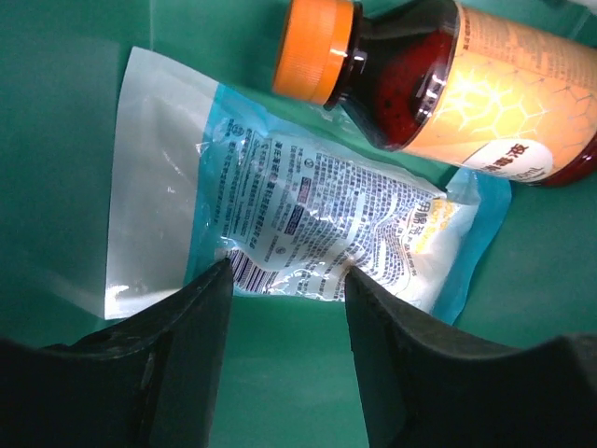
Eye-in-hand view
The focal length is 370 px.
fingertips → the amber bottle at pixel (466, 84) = 92 mm.
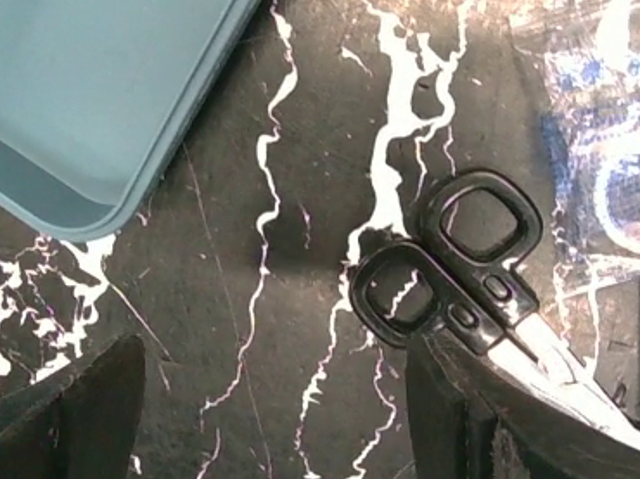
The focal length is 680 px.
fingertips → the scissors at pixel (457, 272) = 79 mm.
